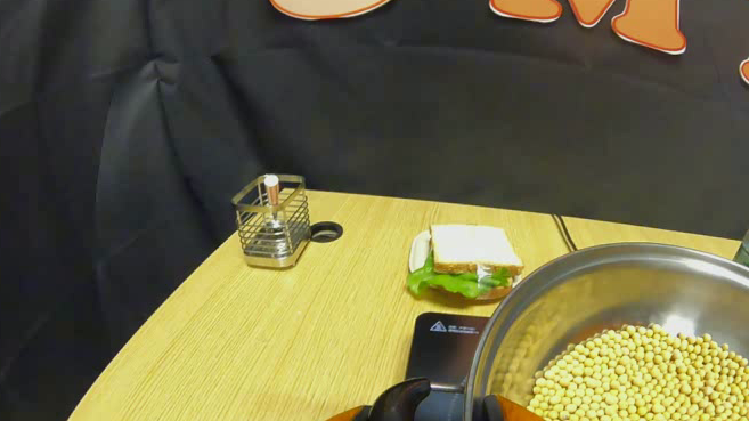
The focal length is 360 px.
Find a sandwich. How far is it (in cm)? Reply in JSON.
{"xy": [463, 257], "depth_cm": 42.8}
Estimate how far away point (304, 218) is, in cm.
48.5
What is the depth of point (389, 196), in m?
0.702
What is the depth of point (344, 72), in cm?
56.3
